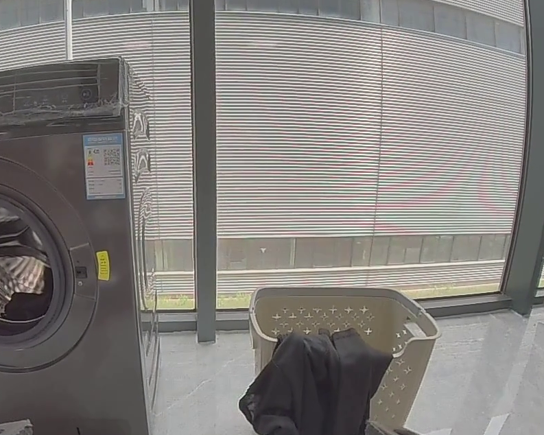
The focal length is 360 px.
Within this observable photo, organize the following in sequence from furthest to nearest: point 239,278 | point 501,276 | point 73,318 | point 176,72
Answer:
point 501,276 > point 239,278 > point 176,72 > point 73,318

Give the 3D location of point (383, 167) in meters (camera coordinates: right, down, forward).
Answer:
(0.430, -0.192, 1.388)

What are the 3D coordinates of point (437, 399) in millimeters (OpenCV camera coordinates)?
(520, 528, 979)

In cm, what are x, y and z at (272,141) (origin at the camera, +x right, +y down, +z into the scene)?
(0.4, -26.7, 126.3)

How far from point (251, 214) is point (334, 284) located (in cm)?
45.6

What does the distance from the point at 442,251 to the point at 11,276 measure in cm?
160.8

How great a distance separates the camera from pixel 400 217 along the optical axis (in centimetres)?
145.3

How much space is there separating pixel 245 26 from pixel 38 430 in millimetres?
1344

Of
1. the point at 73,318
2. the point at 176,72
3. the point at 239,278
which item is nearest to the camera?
the point at 73,318

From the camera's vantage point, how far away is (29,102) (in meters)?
0.488

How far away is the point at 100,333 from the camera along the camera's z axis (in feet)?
1.983

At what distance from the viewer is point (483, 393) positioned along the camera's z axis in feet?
3.290

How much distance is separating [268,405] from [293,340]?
0.121 meters

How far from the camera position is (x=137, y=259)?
62.3cm

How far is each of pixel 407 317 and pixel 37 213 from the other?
828 mm

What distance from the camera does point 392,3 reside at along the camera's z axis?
1.253 m

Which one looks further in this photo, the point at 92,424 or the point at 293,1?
the point at 293,1

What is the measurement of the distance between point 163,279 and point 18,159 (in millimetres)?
839

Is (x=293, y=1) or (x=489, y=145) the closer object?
(x=293, y=1)

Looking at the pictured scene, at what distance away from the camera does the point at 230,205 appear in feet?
4.188

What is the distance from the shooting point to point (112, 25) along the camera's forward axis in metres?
1.064

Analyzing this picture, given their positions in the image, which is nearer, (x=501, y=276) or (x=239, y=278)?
(x=239, y=278)

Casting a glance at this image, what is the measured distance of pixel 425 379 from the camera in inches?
42.52
